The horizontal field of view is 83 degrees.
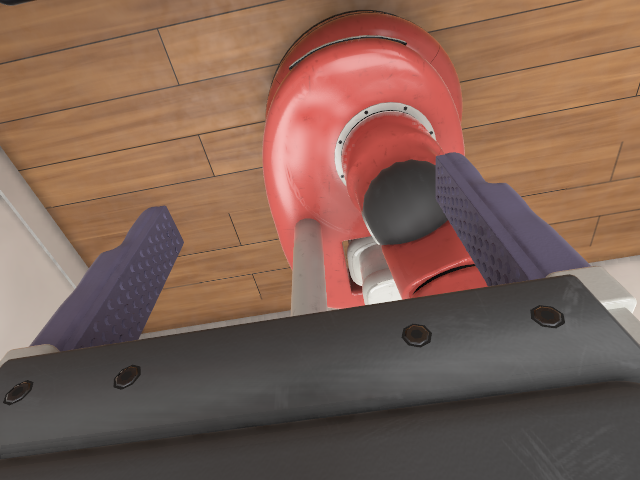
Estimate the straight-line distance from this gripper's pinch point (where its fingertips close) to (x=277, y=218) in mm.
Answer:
519

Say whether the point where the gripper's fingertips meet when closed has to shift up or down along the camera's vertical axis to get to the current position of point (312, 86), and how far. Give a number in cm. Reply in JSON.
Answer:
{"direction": "up", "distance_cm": 21.1}

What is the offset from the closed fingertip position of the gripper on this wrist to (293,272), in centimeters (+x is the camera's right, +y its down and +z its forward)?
(-3.3, 6.6, 40.8)

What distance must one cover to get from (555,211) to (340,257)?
889 mm

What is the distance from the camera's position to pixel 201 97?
0.950 metres

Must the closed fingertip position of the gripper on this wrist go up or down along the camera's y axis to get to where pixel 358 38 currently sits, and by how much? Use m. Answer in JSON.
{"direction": "up", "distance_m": 0.277}

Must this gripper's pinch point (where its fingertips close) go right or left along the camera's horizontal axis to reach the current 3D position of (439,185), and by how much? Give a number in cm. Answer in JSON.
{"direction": "right", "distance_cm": 5.5}

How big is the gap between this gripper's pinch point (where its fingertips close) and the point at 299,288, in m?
0.371

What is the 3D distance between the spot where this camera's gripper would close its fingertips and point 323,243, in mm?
543

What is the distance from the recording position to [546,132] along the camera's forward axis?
1.038 m

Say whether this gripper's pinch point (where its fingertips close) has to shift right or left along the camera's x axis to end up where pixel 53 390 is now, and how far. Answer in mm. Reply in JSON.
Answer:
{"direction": "left", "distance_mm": 39}

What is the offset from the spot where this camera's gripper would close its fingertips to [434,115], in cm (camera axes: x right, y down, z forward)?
(18.5, -17.7, 41.0)

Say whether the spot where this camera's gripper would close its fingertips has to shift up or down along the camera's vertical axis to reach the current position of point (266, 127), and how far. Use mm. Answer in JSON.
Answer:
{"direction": "up", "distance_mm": 163}

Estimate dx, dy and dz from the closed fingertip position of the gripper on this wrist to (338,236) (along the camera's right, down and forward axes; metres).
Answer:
(0.043, 0.009, 0.534)

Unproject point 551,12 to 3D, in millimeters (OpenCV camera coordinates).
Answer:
(556, -546, 867)

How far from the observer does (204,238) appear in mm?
1207

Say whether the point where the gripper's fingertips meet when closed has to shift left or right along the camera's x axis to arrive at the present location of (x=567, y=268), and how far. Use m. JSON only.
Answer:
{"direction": "right", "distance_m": 0.063}

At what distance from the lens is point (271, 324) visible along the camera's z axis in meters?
0.067

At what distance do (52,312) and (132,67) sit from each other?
75.9 centimetres

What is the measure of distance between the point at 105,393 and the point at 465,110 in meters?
1.099
